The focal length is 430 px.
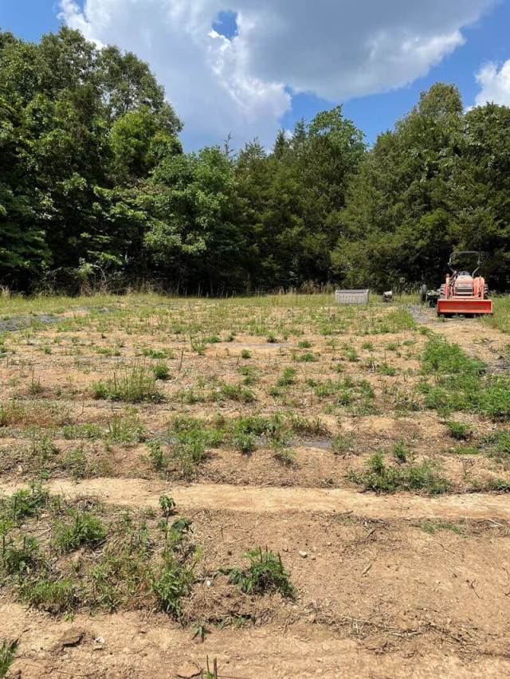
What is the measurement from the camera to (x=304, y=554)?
249 centimetres

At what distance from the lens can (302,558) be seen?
246 cm

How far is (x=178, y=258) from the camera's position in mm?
21062

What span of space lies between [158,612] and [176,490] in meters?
1.03

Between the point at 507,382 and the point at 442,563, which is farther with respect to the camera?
the point at 507,382

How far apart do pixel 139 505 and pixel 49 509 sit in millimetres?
583

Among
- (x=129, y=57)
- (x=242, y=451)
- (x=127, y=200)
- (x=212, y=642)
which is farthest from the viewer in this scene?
(x=129, y=57)

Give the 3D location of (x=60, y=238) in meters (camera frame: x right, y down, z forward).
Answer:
(-8.19, -4.26, 18.25)

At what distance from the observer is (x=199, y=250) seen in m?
19.7

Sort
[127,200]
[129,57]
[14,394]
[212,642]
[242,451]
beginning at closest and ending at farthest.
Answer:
[212,642]
[242,451]
[14,394]
[127,200]
[129,57]

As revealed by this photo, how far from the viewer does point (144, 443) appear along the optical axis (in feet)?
12.6

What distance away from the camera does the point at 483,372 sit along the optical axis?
18.9 feet

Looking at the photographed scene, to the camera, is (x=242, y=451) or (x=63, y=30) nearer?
(x=242, y=451)

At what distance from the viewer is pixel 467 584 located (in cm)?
229

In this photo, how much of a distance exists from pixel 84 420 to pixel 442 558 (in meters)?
3.34

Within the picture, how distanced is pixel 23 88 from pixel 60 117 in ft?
8.90

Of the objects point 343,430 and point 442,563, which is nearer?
point 442,563

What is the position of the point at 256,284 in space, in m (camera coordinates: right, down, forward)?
(0.07, -3.16, 24.62)

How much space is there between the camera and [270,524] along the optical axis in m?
2.73

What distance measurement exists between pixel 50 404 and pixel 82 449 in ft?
4.21

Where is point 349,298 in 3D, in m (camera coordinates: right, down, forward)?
(3.57, -1.55, 16.36)

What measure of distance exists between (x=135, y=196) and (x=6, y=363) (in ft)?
50.4

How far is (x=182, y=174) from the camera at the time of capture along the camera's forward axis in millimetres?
19828
